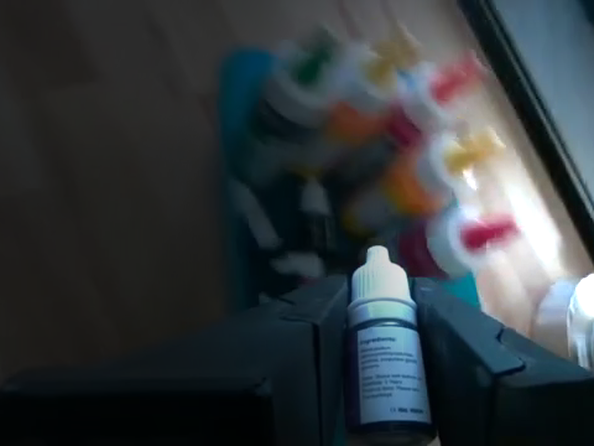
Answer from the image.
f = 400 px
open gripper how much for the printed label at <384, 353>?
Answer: About 1.4 cm.
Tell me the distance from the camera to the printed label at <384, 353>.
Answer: About 8.3 cm.
